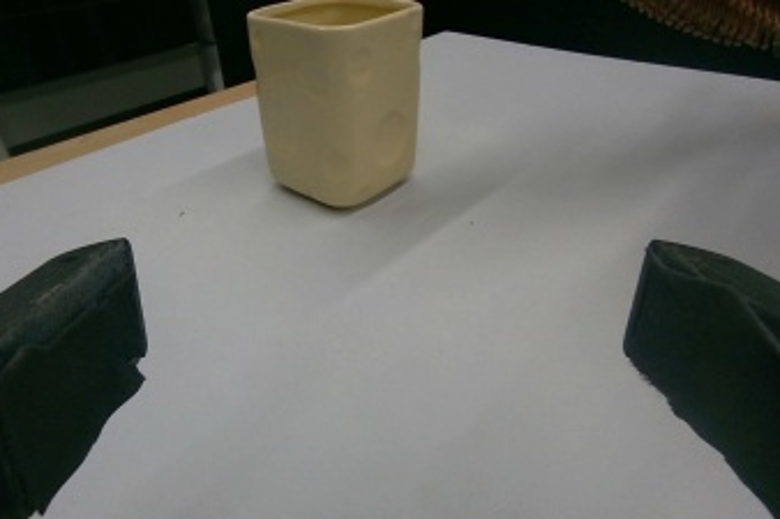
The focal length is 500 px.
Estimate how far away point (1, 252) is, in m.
0.298
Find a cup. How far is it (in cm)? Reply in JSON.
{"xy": [338, 98], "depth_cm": 27.0}
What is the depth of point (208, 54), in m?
1.735
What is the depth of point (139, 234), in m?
0.310
